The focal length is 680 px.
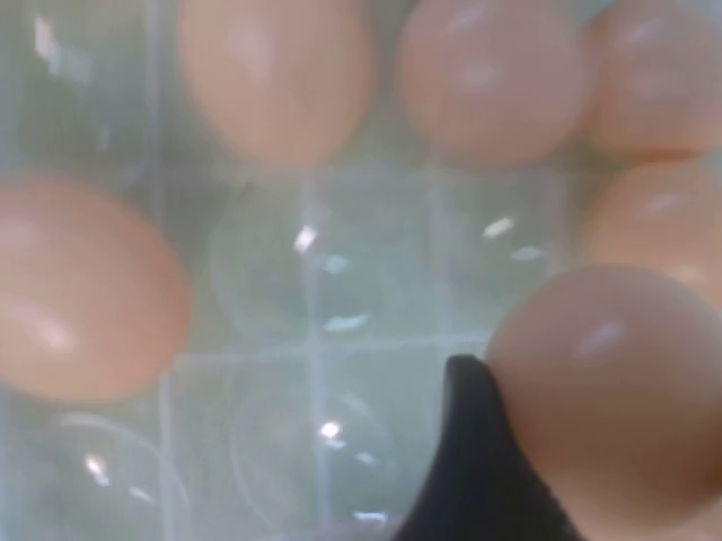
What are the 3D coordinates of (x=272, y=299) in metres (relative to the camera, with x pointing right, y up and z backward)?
(-0.022, -0.006, -0.190)

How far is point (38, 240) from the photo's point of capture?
0.139 meters

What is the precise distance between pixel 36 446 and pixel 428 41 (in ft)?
0.465

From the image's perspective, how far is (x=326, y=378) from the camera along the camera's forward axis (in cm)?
19.1

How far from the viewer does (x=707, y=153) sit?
203 mm

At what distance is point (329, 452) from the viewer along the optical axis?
187 mm

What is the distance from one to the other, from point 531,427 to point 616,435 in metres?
0.012

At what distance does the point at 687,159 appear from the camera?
0.671 ft

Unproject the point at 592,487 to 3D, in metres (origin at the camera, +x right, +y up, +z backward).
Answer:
(0.036, -0.032, -0.103)

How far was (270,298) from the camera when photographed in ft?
0.623

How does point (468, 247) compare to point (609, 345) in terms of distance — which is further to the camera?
point (468, 247)

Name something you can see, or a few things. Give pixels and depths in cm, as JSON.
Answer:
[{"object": "egg", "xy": [615, 395], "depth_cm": 10.3}]

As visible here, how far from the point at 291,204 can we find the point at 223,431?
2.58 inches

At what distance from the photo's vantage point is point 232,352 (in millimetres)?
185

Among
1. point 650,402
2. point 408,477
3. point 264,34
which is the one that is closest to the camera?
point 650,402

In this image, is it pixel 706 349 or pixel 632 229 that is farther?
pixel 632 229

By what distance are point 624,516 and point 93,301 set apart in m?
0.107

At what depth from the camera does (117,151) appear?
0.182m
